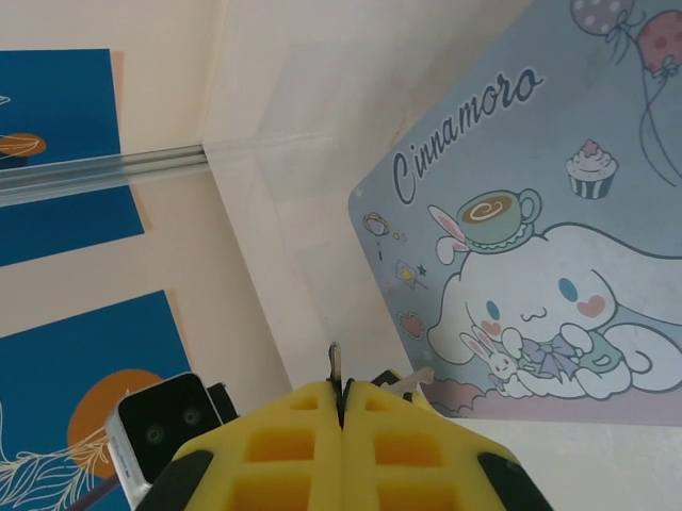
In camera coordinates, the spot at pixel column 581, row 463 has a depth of 9.4 inches.
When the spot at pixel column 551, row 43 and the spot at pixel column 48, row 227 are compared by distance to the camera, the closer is the spot at pixel column 551, row 43.
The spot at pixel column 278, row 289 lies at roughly 23.7 inches from the camera.
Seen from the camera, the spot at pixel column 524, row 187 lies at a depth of 5.5 inches.
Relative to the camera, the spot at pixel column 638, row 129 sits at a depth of 4.2 inches.
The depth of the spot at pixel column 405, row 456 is 2.9 inches.
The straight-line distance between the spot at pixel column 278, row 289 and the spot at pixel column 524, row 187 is 19.3 inches.
